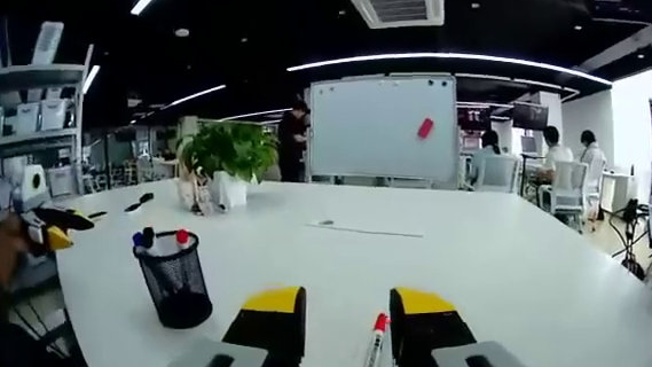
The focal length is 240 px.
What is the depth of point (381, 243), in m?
0.491
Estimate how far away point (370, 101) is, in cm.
138.5
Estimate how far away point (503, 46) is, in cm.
279.5
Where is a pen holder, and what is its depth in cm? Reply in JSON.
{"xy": [172, 267], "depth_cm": 19.9}
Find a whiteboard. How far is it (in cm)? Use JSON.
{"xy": [368, 118], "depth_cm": 140.6}
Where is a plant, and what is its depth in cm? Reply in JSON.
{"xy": [241, 149], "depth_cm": 72.0}
